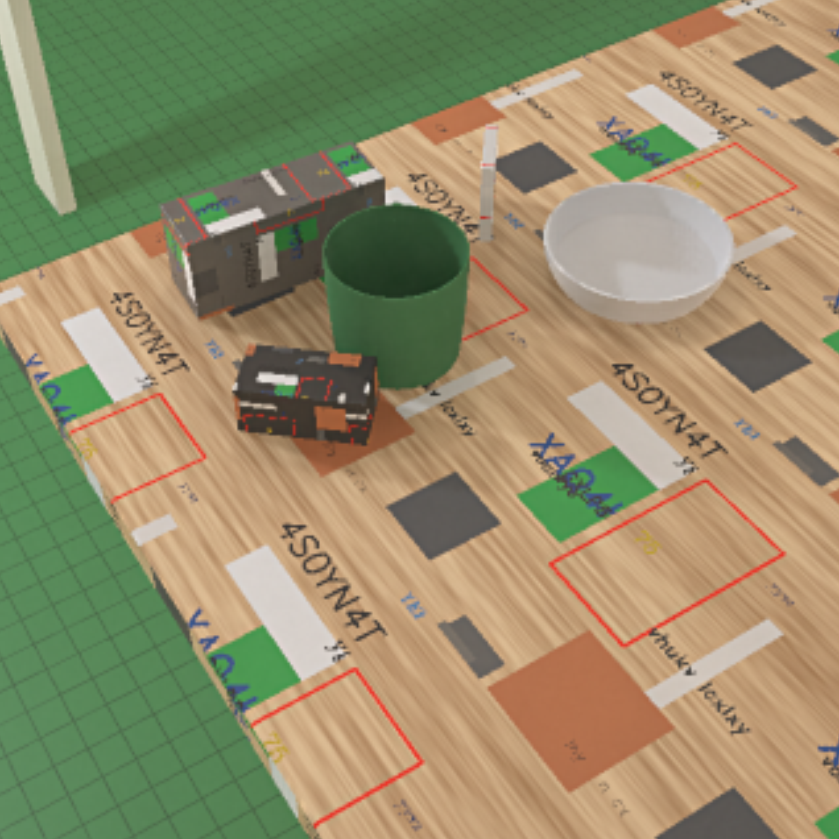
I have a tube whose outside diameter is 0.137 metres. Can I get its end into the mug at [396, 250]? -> No.
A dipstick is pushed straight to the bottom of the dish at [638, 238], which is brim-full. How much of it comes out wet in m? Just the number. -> 0.022
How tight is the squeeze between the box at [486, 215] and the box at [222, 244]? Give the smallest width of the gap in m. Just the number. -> 0.069
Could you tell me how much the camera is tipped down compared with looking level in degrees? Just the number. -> 47
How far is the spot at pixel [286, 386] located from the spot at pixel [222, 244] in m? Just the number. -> 0.127
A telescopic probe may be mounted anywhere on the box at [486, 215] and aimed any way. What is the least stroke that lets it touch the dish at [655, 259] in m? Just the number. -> 0.040
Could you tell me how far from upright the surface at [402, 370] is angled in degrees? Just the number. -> 5
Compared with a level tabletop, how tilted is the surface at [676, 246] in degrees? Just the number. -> 0
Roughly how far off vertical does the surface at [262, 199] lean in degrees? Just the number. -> 90
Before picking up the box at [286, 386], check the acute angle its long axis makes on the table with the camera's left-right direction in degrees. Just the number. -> 9
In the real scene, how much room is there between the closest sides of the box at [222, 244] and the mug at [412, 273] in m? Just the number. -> 0.020
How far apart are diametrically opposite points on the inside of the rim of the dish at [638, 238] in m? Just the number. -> 0.127
